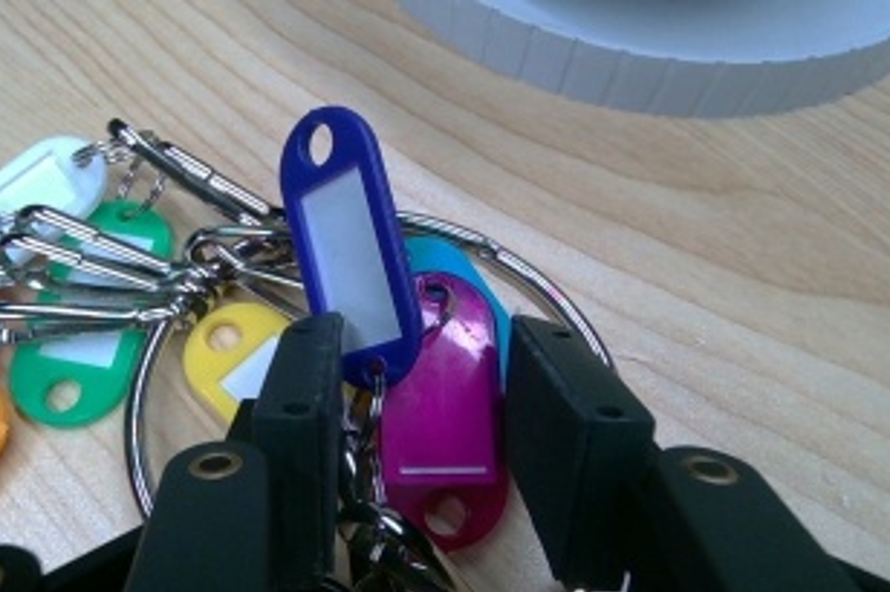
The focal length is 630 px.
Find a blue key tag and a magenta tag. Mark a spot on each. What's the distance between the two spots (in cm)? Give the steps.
Blue key tag: pixel (336, 186), depth ~ 9.2 cm
Magenta tag: pixel (440, 466), depth ~ 10.2 cm
Offset across the image ~ 4.6 cm
Depth offset = 10.2 - 9.2 = 1.0 cm
Distance = sqrt(offset across the image**2 + depth offset**2) = sqrt(4.6**2 + 1.0**2) = 4.7 cm
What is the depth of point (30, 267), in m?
0.115
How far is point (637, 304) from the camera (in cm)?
12.4
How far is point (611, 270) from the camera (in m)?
0.128
